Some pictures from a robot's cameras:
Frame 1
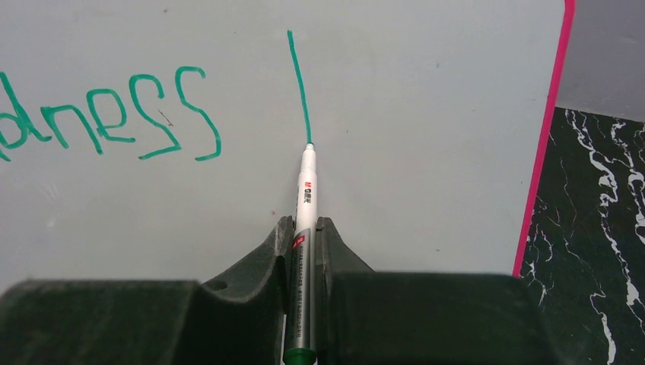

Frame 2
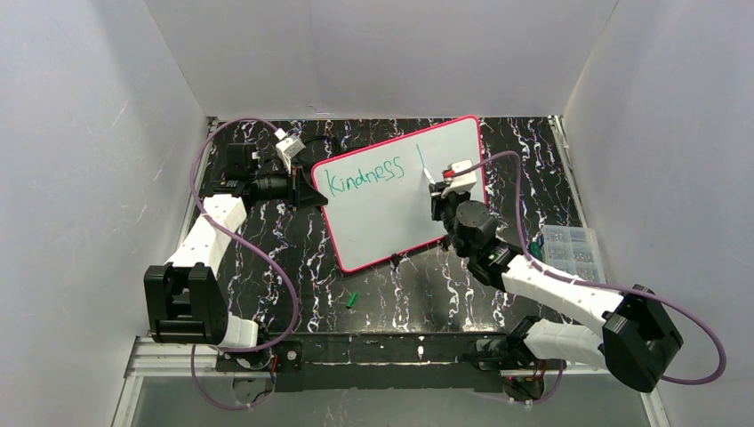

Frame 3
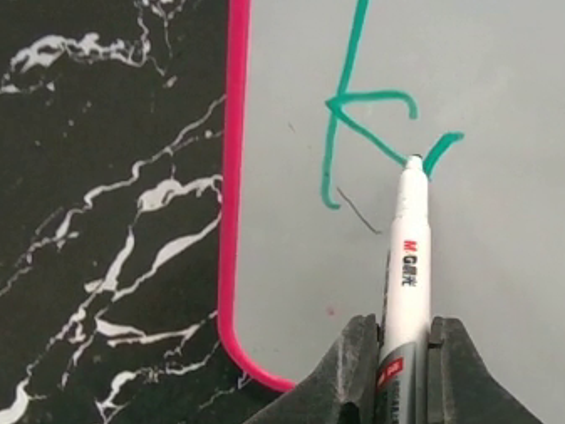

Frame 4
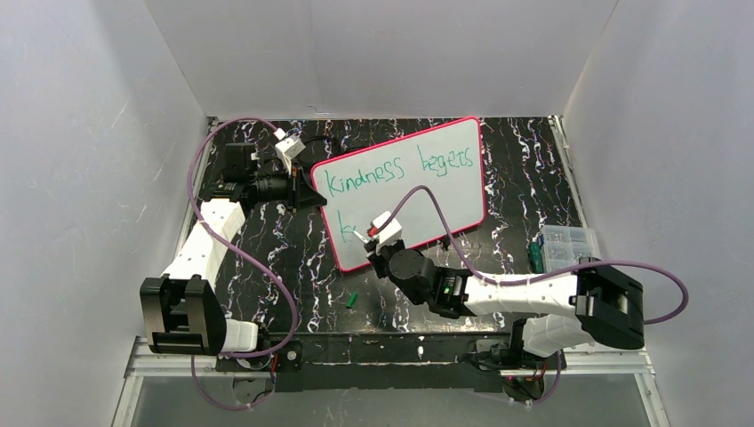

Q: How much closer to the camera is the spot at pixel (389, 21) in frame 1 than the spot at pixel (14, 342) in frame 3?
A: 5.8 inches
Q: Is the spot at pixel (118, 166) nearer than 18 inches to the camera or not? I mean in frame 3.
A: yes
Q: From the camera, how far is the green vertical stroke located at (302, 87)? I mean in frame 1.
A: 7.3 inches
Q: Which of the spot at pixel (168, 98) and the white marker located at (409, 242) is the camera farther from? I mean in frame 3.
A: the spot at pixel (168, 98)
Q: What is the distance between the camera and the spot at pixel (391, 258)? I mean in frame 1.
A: 9.2 inches
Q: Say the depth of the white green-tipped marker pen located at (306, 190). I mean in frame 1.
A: 6.2 inches
